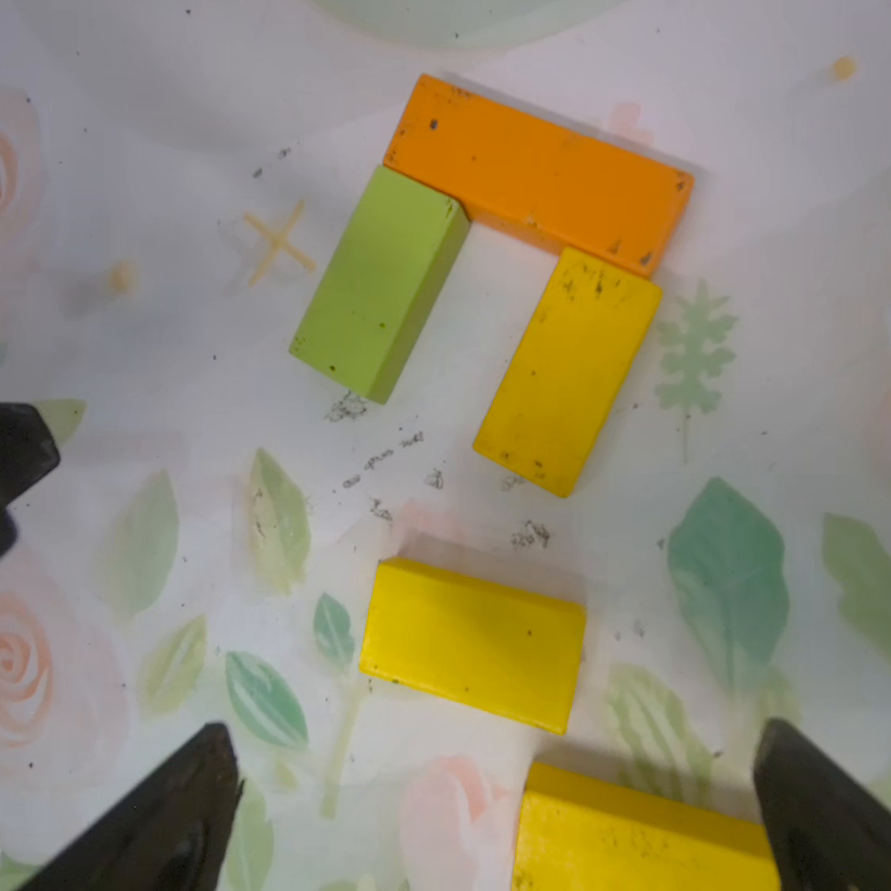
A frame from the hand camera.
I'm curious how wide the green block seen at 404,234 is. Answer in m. 0.032 m
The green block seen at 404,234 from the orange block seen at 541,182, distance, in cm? 4.1 cm
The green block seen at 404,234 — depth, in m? 0.153 m
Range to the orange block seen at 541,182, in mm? 147 mm
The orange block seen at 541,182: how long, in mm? 84 mm
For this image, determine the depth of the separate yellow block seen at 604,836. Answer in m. 0.135 m
